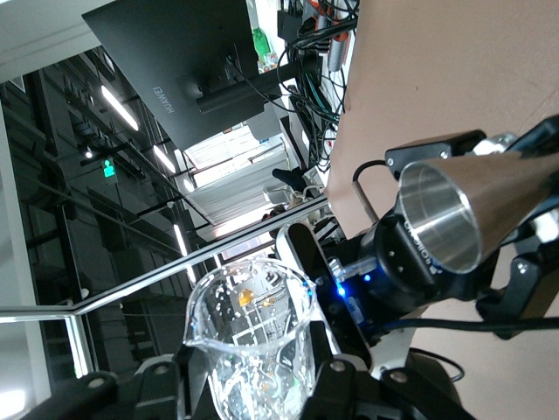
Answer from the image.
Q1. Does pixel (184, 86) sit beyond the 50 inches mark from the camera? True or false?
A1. False.

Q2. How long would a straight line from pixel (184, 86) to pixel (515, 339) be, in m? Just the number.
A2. 0.878

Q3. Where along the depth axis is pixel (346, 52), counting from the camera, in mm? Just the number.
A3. 685

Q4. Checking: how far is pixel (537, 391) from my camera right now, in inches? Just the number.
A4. 20.2

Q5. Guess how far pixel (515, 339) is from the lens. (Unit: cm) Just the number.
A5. 50.9

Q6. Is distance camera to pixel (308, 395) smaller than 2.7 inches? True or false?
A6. False.

